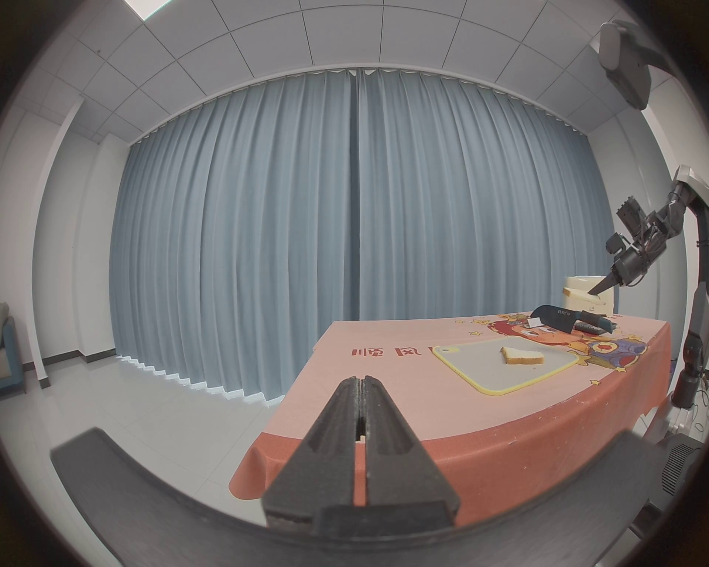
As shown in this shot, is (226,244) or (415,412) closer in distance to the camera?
(415,412)

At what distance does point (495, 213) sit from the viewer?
3.772 feet

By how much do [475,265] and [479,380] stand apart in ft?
3.804

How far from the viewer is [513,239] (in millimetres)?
1166

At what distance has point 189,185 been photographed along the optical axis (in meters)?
1.218

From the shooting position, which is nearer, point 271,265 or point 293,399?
point 293,399

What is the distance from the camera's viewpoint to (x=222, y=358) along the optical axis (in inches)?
49.16

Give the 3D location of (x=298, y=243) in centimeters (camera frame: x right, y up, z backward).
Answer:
(-35.8, 26.3, -121.2)

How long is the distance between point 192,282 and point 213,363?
0.669 m

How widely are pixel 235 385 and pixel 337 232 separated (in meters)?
1.427

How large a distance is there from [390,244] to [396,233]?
8.1cm

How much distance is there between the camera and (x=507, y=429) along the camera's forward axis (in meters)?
0.132

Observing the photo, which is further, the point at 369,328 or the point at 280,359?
the point at 280,359

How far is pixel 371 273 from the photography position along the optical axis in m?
1.181

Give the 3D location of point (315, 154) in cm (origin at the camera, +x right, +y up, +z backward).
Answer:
(-26.7, 90.4, -116.9)

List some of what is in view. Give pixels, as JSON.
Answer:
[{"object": "cream box-shaped toaster", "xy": [582, 305]}]

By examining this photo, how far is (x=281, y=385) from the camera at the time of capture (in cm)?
128.1

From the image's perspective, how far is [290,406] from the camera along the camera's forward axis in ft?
0.677
